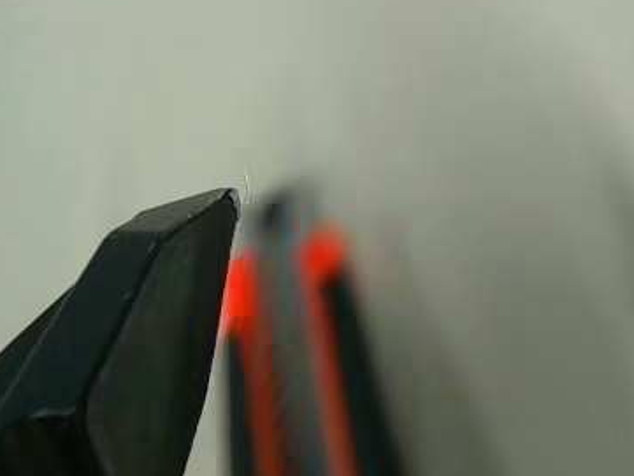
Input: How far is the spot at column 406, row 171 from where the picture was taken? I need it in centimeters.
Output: 17 centimeters
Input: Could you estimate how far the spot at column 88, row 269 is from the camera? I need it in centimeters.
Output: 8 centimeters
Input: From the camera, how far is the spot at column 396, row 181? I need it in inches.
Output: 7 inches
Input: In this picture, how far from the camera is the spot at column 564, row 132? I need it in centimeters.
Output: 16 centimeters
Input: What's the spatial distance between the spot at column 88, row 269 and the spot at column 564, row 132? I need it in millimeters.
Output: 125 millimeters
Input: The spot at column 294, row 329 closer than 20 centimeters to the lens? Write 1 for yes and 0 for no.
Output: 1
